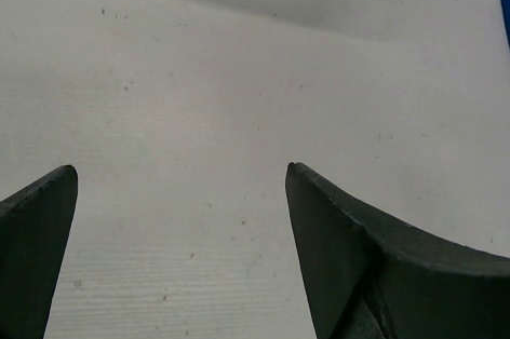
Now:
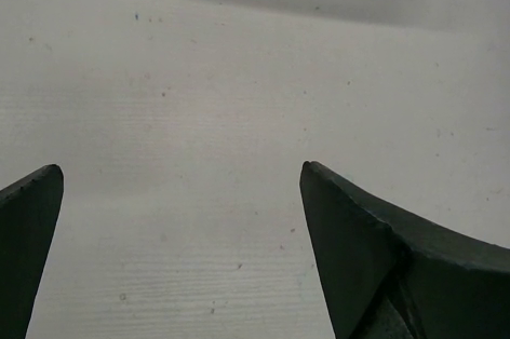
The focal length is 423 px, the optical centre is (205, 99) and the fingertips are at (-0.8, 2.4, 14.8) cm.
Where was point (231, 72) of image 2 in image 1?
[191, 70]
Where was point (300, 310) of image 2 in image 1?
[248, 297]
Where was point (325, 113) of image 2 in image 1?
[278, 114]
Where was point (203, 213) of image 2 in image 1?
[159, 204]
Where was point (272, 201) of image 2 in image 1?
[226, 195]
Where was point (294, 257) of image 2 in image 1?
[243, 248]
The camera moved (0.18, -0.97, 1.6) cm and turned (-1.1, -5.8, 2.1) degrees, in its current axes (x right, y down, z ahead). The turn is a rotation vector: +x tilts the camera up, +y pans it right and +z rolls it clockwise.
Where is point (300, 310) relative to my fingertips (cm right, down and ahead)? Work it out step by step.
In image 1: (248, 297)
Lens distortion: small
With the camera's turn undone = (248, 297) rotated by (1.1, 5.8, -2.1) degrees = (298, 288)
Parallax in y = 288 - 310 = -22 px
Pixels from centre = 288 - 99 = 189 px
Depth = (focal length × move down - pixels from centre × move ahead) / parallax = (423 × (-0.97) - 189 × 1.6) / (-22) = (-410.31 - 302.4) / (-22) = -712.71 / (-22) = 32.4 cm
Right of the camera ≈ 7.4 cm
Down from the camera ≈ 16.3 cm
From the fingertips = (right, down, depth) - fingertips = (7.4, 16.3, 32.4) - (-0.8, 2.4, 14.8) = (8.2, 13.9, 17.6) cm
Is that point where the fingertips would close? no
